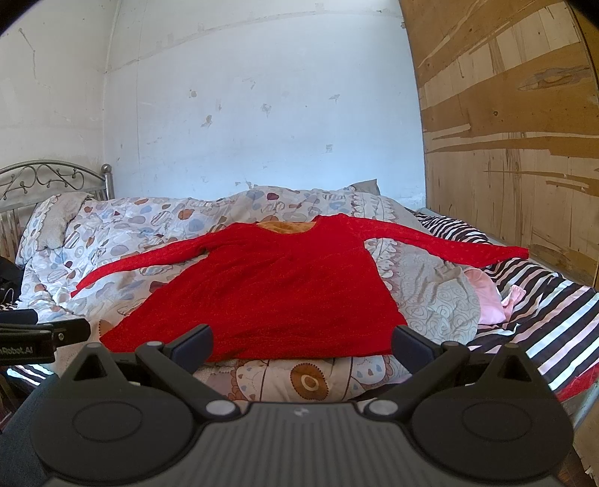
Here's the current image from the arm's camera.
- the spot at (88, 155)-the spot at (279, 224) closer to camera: The spot at (279, 224).
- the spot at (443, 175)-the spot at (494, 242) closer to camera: The spot at (494, 242).
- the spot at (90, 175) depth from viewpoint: 1.5 m.
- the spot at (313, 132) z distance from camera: 1.6 m.
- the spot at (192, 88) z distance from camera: 1.5 m.
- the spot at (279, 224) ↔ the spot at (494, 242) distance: 0.7 m.
